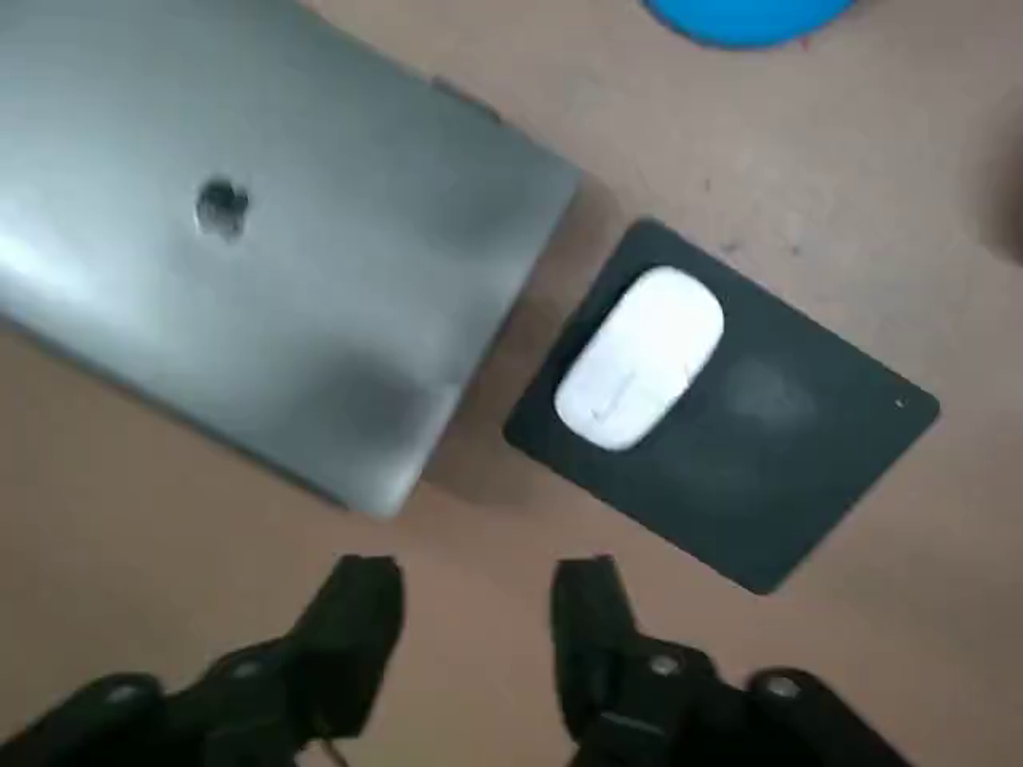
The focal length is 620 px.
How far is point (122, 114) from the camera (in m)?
0.30
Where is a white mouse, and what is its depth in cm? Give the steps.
Position in the image: (659, 336)
Edge pixels: (583, 437), (699, 282)
Apparent span = sqrt((699 - 583)^2 + (437 - 282)^2) = 194 px
Actual span: about 10.8 cm
Depth = focal length * actual span / apparent span = 620 * 10.8 / 194 = 34.5 cm
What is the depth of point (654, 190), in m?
0.33
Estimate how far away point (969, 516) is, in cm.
36.6
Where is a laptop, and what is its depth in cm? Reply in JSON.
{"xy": [267, 230], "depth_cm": 30.8}
